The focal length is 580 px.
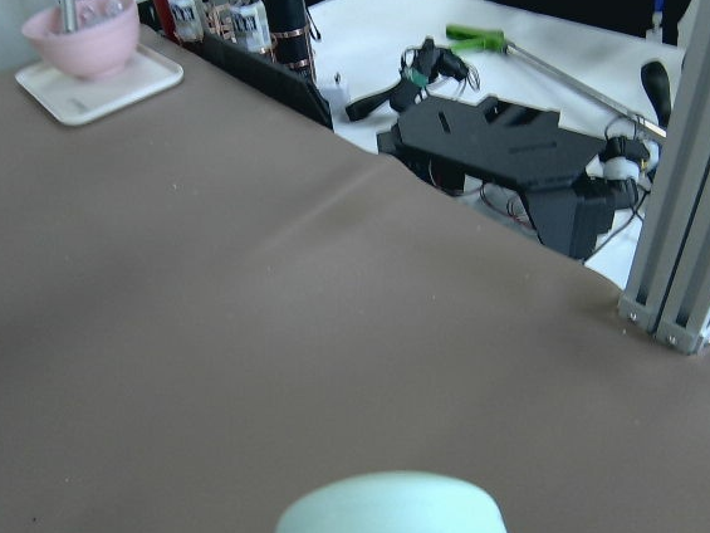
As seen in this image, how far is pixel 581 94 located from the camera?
0.961 m

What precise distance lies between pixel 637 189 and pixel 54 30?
0.994m

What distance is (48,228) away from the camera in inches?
27.78

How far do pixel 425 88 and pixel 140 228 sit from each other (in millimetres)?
498

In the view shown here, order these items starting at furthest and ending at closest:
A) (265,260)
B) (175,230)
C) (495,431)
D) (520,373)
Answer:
(175,230) > (265,260) > (520,373) > (495,431)

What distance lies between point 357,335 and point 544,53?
0.819m

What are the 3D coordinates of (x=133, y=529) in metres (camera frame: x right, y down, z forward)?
(-0.157, 0.186, 0.410)

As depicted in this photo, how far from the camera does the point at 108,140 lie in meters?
0.858

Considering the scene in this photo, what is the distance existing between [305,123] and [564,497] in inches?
23.36

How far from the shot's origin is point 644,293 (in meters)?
0.460

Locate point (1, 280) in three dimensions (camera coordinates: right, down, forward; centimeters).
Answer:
(-39.2, 1.6, 63.9)

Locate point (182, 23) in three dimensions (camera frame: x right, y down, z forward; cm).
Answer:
(-32.4, -45.8, 108.8)

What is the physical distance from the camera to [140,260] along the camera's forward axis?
63.5 centimetres

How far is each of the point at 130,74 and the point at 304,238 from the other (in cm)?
60.0

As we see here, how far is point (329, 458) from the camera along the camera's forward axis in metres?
0.432

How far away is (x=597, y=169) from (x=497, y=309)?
29.1 cm

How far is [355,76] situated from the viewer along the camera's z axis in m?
1.122

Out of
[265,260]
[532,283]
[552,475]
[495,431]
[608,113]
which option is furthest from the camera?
[608,113]

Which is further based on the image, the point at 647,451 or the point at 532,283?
the point at 532,283

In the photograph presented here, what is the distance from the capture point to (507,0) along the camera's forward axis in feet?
4.323

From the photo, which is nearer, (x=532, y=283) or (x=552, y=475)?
(x=552, y=475)

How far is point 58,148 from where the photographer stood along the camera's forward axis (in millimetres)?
858

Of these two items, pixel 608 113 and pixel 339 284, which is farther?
pixel 608 113
